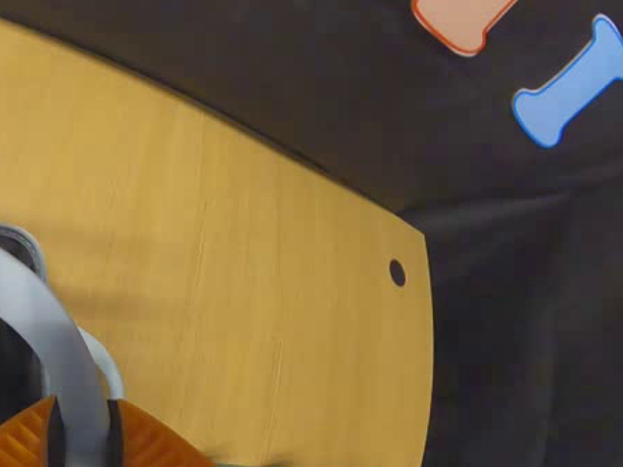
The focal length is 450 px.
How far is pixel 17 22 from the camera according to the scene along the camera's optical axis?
1.320ft

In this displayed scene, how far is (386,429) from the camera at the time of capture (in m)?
0.615

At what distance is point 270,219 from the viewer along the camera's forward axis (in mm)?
575

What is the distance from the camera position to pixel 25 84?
15.26 inches

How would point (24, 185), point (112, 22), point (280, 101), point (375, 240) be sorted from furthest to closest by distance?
point (375, 240) > point (280, 101) > point (112, 22) > point (24, 185)

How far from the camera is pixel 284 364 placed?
19.74 inches

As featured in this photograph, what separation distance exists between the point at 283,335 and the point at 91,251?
0.253 metres

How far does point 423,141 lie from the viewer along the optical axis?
2.153ft

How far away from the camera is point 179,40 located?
46.7 cm

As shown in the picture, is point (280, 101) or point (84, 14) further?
point (280, 101)

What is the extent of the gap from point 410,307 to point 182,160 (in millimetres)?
481

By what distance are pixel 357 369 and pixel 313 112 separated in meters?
0.397

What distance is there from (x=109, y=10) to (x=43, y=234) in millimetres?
309

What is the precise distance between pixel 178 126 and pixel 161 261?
8.29 inches

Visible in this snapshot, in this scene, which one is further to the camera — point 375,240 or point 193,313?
point 375,240

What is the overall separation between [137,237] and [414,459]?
24.26 inches

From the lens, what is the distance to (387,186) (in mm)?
745

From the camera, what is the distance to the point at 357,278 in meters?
0.668

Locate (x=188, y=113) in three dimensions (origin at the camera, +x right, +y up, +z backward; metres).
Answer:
(-0.153, 0.180, -0.546)

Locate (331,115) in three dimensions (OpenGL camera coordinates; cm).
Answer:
(3.8, 18.0, -60.0)

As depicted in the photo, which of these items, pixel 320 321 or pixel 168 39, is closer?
pixel 168 39

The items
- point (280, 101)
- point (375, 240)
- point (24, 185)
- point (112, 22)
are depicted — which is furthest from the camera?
point (375, 240)

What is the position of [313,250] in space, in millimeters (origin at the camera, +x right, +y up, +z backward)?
(3, -25, -614)
